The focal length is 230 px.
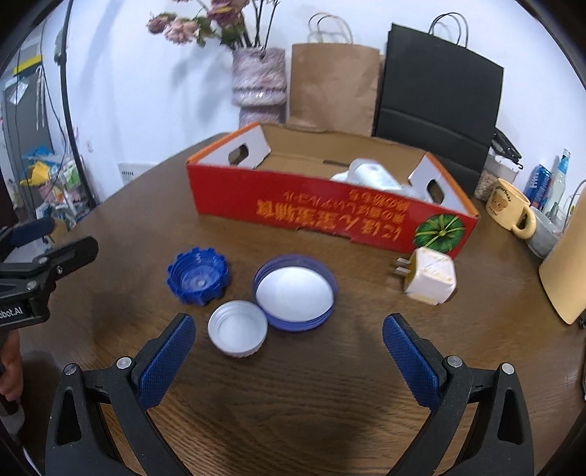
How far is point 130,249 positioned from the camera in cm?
21.7

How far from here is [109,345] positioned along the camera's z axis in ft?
0.432

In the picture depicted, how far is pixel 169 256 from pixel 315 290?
152 mm

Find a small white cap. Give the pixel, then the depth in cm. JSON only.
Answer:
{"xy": [237, 333], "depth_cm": 14.2}

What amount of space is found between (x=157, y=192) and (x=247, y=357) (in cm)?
30.5

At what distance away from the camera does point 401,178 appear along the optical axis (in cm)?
37.8

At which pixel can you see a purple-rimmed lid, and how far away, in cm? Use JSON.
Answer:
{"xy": [295, 293], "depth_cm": 18.3}

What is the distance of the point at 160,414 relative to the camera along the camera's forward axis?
4.04 inches

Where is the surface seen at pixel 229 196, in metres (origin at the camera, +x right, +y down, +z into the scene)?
(-0.066, -0.056, 0.236)

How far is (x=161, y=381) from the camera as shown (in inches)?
2.52

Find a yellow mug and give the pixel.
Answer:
(511, 209)

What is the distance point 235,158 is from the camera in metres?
0.310

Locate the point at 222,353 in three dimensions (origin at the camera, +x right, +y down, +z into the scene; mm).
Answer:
(-49, 76, 145)

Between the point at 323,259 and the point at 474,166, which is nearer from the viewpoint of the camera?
the point at 323,259

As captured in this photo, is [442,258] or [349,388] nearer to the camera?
[349,388]

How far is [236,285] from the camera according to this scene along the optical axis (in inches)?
7.55

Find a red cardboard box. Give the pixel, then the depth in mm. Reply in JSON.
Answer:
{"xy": [330, 216], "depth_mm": 222}

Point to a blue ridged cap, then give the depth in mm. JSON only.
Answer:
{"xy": [199, 276], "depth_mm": 188}

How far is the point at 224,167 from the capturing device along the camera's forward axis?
0.211m

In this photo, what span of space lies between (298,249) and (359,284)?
0.232 ft

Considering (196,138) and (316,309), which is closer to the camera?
(316,309)

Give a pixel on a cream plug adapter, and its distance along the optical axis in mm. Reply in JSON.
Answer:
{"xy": [429, 275], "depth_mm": 164}

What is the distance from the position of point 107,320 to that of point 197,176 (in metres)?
0.179
